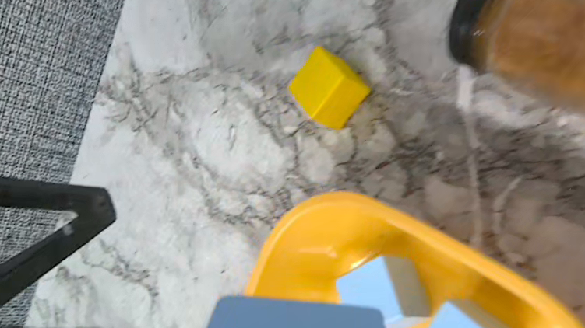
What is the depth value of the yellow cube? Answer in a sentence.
Along the camera's viewing axis, the yellow cube is 301 mm out.
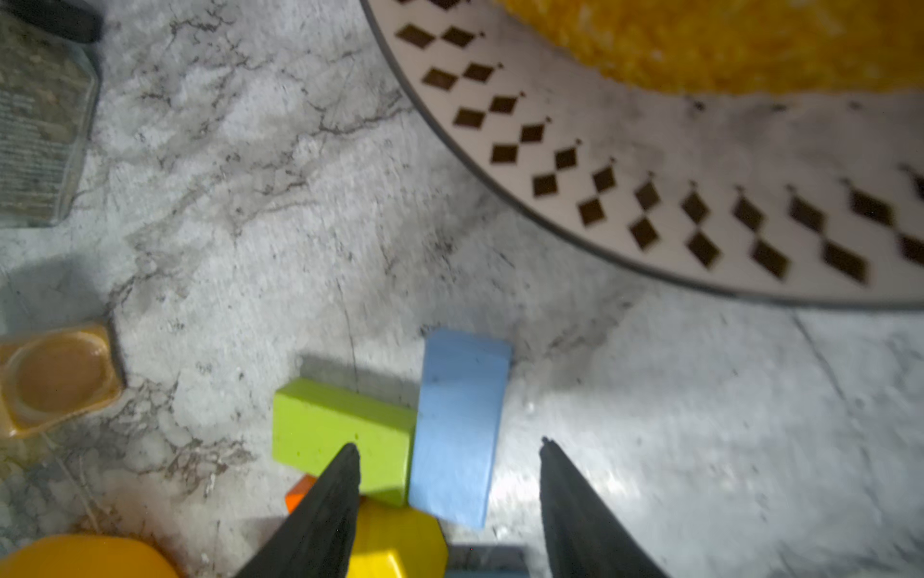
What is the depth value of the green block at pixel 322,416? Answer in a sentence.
Along the camera's viewing axis, the green block at pixel 322,416 is 124 mm out.
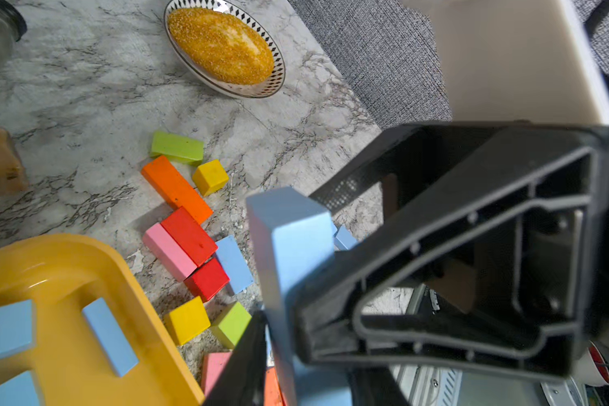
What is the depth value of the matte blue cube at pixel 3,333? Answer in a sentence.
Along the camera's viewing axis, the matte blue cube at pixel 3,333 is 184 mm out.
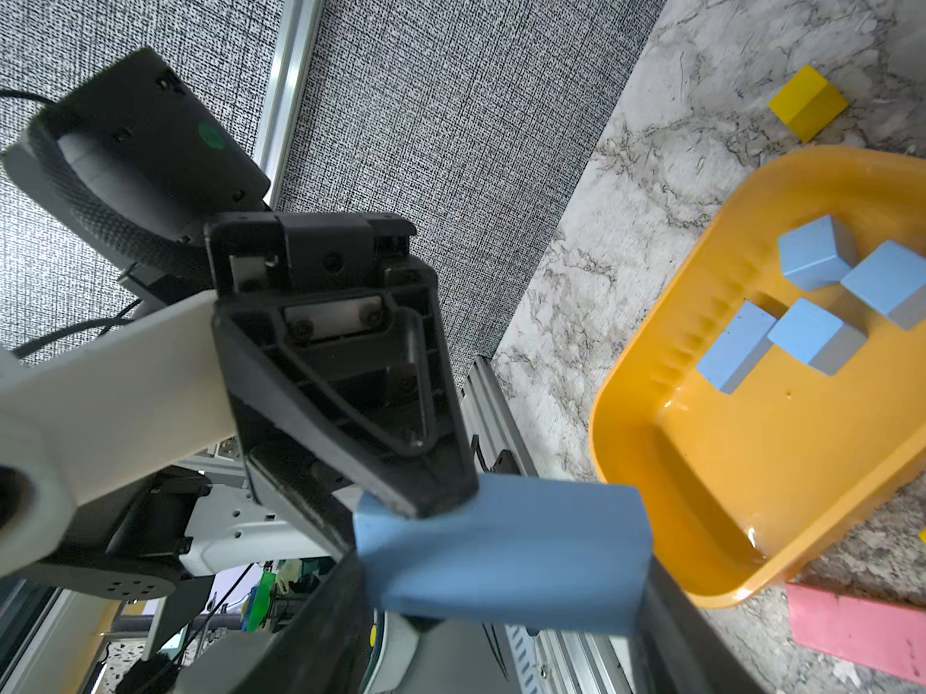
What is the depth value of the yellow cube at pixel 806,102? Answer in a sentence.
Along the camera's viewing axis, the yellow cube at pixel 806,102 is 280 mm out.
